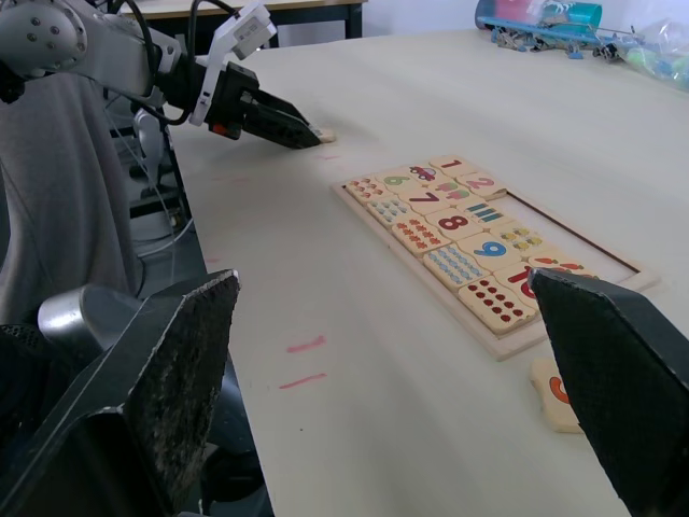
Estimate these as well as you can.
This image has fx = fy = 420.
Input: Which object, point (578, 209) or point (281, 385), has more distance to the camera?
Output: Point (578, 209)
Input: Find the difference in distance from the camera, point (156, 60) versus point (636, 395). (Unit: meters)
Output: 0.292 m
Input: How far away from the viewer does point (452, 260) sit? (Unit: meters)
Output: 0.263 m
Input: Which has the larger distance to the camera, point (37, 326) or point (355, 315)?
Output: Point (37, 326)
